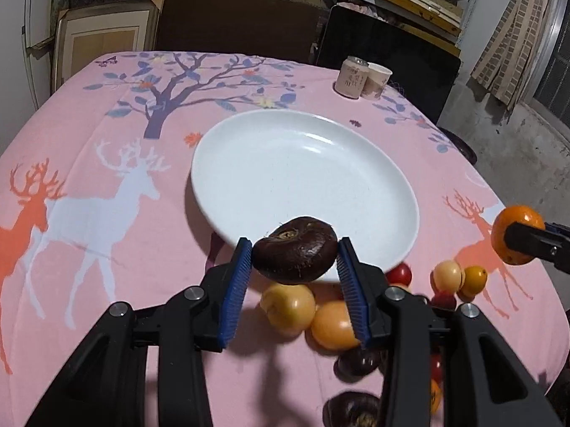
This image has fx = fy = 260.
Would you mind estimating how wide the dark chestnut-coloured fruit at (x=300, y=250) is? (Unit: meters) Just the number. 0.039
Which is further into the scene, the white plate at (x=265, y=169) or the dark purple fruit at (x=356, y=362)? white plate
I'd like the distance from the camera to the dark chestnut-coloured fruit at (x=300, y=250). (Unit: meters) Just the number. 0.110
